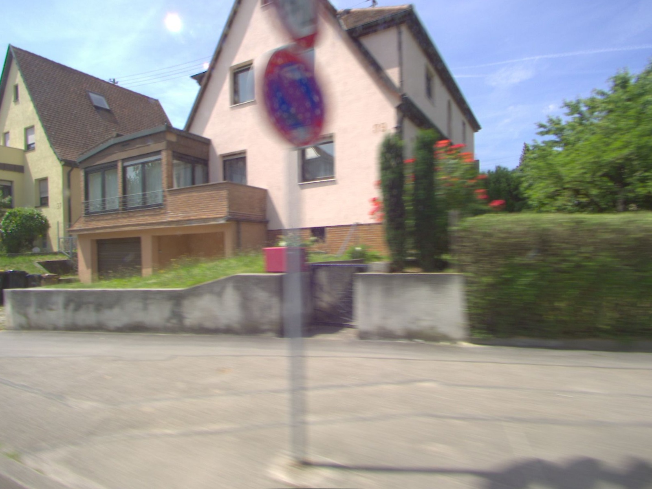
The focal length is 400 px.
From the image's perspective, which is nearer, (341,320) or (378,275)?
(378,275)

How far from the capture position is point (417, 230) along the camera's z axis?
605 cm

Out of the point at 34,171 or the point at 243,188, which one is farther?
the point at 34,171

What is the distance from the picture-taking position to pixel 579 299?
5.29 metres

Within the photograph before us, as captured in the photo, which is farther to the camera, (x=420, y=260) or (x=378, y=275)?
(x=420, y=260)

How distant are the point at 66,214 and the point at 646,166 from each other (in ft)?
75.9

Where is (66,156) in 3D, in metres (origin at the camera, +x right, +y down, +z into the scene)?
(-12.32, -4.02, 18.62)

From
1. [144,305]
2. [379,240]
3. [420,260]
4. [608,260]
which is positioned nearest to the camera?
[608,260]

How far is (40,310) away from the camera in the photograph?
263 inches

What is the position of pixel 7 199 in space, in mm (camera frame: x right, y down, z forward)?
(-14804, -2007, 18155)

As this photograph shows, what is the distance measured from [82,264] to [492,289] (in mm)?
15126

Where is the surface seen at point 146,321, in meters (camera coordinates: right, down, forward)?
(-2.90, 1.20, 6.35)

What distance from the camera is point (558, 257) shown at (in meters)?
5.30

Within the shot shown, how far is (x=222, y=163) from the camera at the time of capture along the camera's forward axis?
45.9ft

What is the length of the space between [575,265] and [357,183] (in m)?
6.84

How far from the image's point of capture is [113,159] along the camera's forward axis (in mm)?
13727

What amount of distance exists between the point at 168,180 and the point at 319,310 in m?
7.87

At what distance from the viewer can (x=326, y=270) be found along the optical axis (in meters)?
7.35

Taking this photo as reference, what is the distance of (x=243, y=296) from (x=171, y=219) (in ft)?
23.8

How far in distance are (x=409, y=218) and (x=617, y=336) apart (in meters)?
3.07

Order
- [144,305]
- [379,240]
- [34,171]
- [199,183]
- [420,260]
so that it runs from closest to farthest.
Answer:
1. [144,305]
2. [420,260]
3. [379,240]
4. [199,183]
5. [34,171]

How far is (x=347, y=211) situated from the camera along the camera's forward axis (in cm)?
1152

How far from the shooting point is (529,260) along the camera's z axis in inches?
215
